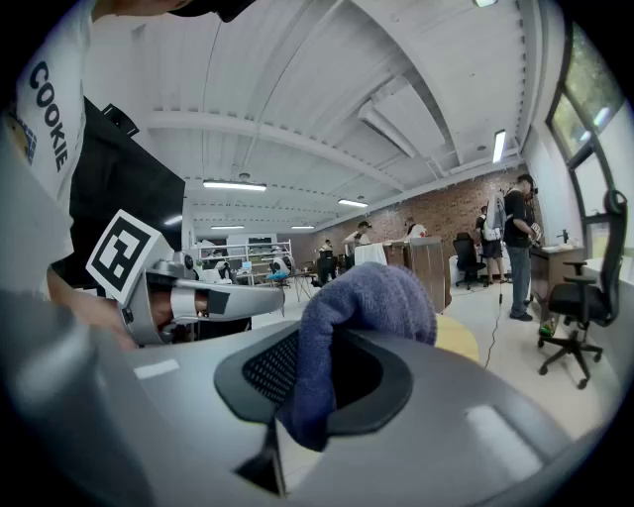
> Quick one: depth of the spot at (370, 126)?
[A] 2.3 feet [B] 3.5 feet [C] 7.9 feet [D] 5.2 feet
D
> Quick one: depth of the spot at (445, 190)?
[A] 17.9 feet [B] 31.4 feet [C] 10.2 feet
C
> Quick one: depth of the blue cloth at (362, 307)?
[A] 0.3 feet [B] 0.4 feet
A
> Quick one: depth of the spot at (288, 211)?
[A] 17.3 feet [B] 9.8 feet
A
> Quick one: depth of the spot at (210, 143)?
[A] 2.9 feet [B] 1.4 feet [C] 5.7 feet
C
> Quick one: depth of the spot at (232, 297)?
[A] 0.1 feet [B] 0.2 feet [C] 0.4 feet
C
